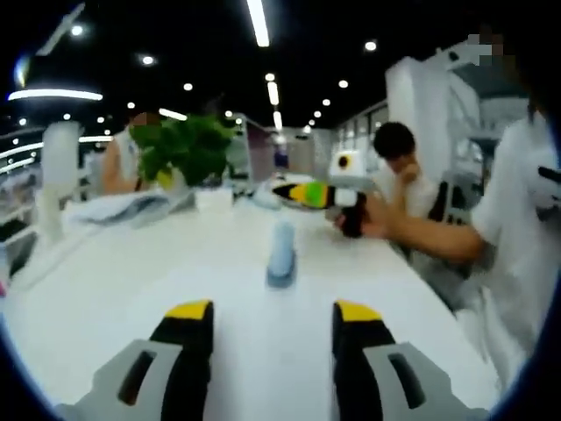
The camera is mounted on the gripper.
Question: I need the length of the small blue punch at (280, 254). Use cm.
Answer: 6.8 cm.

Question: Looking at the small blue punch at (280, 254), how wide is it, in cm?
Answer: 2.4 cm.

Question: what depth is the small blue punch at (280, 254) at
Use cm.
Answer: 17.3 cm.

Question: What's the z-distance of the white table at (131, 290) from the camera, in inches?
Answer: 5.8 in.

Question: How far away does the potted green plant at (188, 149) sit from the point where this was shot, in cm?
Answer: 37.7 cm.

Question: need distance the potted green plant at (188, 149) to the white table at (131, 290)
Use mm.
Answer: 335 mm.

